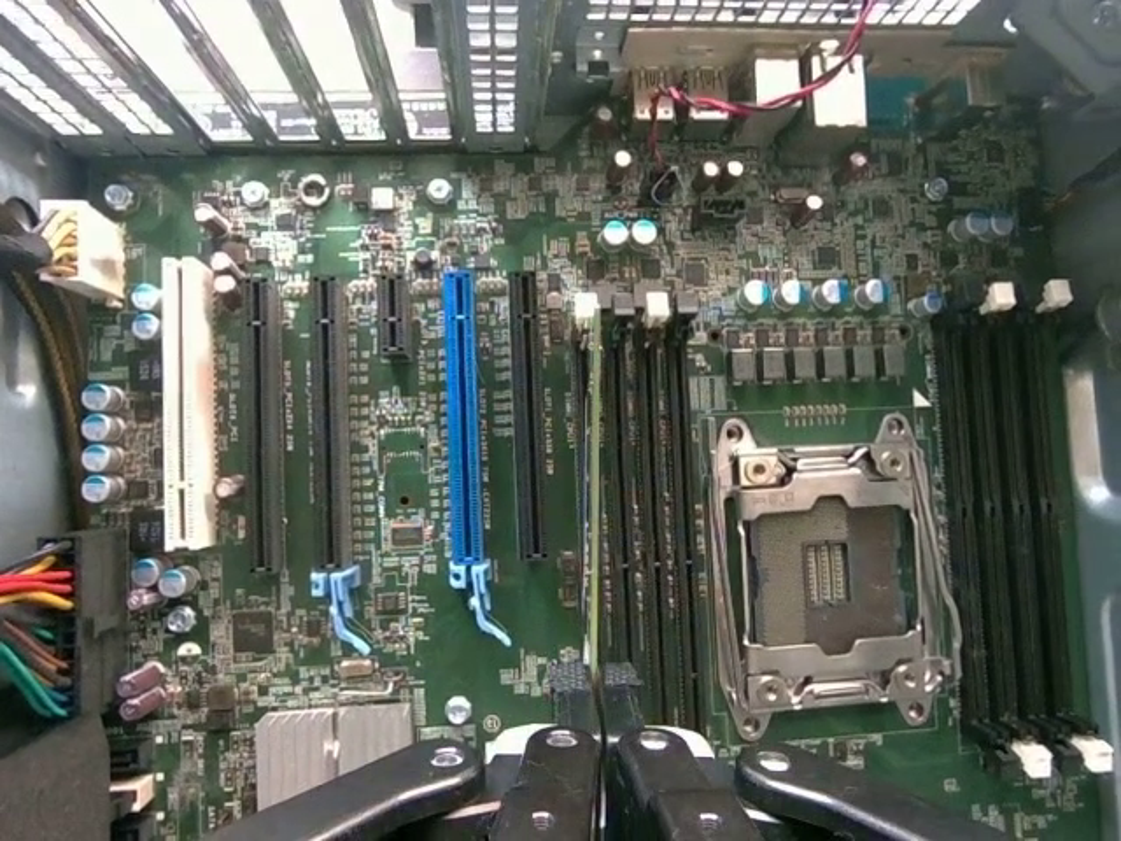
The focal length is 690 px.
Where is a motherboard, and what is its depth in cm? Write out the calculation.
Position in the image: (468, 442)
Opposite edges: (90, 500), (1065, 476)
Apparent size = √((1065 - 90)² + (500 - 476)²) = 975 px
Actual size ≈ 31.5 cm
Distance from the camera = focal length · actual size / apparent size = 690 · 31.5 / 975 = 22.3 cm
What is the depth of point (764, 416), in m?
0.228
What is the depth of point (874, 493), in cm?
22.2
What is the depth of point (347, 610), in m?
0.199
